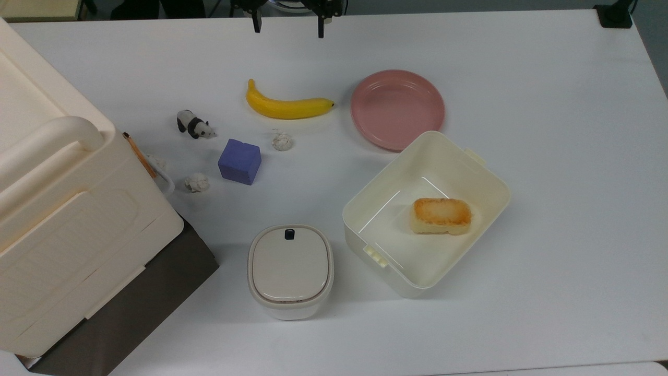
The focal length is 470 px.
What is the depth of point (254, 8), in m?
0.630
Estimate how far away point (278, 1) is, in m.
0.617
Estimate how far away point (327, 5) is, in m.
0.631
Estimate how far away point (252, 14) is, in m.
0.643
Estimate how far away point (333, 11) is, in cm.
62.2
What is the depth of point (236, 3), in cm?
62.5
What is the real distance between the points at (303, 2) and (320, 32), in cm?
6.1
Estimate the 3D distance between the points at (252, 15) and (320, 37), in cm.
9.9
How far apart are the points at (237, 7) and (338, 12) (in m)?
0.138
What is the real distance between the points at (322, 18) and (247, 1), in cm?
10.5
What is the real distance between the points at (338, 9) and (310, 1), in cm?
3.8
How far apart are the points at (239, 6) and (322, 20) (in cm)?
11.4
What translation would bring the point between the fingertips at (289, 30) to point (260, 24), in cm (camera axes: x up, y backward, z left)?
0.6, 0.4, 4.2
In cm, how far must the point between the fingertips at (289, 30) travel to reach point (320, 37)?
4.9
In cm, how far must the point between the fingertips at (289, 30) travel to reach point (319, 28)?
5.0
